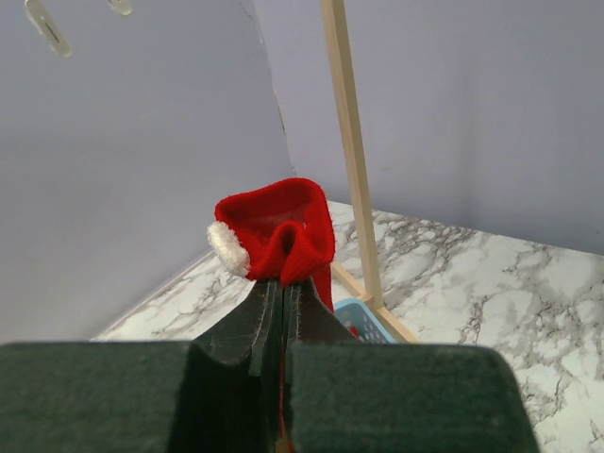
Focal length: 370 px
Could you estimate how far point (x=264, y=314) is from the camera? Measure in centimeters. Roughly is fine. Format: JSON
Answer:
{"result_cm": 10}
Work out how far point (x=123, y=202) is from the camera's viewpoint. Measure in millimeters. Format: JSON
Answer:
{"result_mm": 622}
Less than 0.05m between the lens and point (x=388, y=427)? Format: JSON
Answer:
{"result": true}
